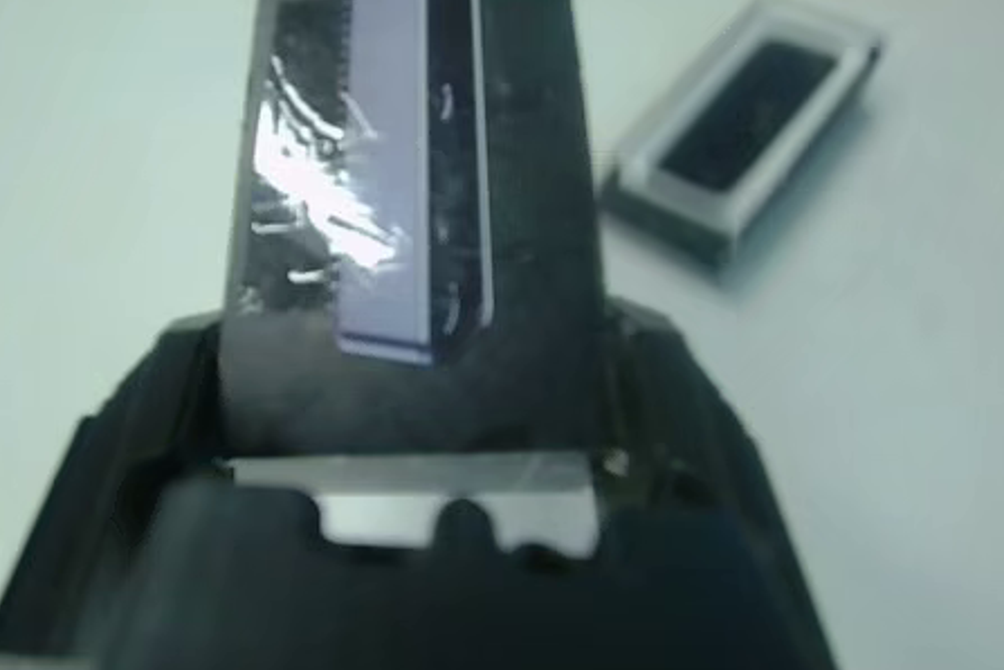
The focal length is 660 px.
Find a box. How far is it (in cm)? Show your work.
Position in the image: (416, 297)
Edges: (241, 167), (587, 160)
Apparent span = √((587 - 241)² + (167 - 160)²) = 346 px
Physical span ≈ 5.5 cm
Depth = focal length × physical span / apparent span = 660 × 5.5 / 346 = 10.5 cm
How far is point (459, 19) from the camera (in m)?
0.111
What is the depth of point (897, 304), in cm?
20.3
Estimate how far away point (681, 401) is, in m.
0.086
